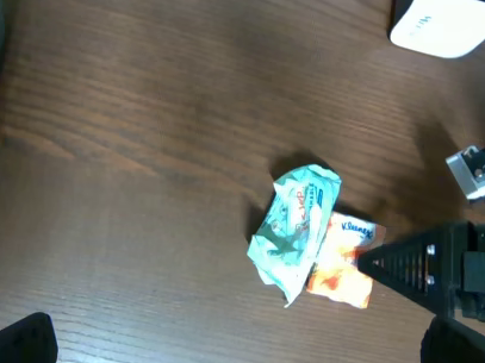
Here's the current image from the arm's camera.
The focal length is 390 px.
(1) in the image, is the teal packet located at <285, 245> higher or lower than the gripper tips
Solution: higher
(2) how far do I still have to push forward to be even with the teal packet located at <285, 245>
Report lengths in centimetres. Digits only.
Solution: 19.8
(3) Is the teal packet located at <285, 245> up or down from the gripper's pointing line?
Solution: down
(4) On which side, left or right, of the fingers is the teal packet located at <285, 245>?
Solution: right
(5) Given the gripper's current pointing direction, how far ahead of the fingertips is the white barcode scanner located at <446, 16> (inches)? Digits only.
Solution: 12.7
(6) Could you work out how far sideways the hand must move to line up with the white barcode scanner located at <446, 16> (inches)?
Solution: right 7.6
